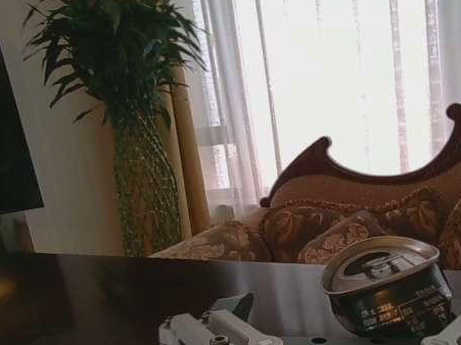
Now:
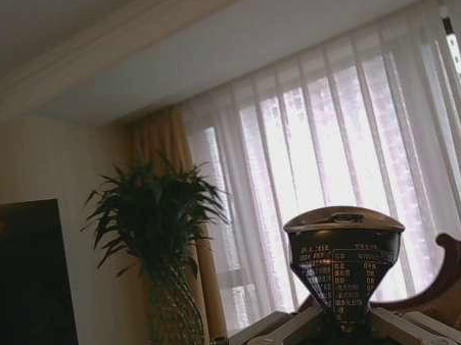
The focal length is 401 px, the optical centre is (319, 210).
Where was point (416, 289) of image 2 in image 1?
[412, 160]
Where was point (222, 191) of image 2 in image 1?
[200, 29]
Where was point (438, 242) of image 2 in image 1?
[448, 113]
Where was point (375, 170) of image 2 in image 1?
[385, 21]
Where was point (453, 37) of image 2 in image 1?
out of view
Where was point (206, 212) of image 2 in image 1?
[181, 54]
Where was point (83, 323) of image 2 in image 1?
[46, 169]
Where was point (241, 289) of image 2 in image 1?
[222, 148]
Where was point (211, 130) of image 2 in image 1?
out of view
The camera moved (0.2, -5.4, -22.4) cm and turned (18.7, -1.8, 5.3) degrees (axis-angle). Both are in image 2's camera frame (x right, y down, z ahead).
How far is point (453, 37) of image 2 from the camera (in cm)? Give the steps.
Match in image 1: out of view, so can't triangulate
Depth ≈ 235.3 cm
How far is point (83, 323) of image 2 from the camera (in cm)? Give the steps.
Match in image 1: (46, 169)
Lens distortion: small
With the camera's turn undone = (46, 169) rotated by (-18.7, 1.8, -5.3) degrees = (60, 326)
Shift in x = 60 - 83 = -23 px
Pixels from centre = 60 - 319 = -259 px
Depth = (focal length * move right - pixels from centre * move ahead) / shift = (401 * 0.2 - (-259) * (-22.4)) / (-23) = (80.2 - 5801.6) / (-23) = -5721.4 / (-23) = 248.8 cm
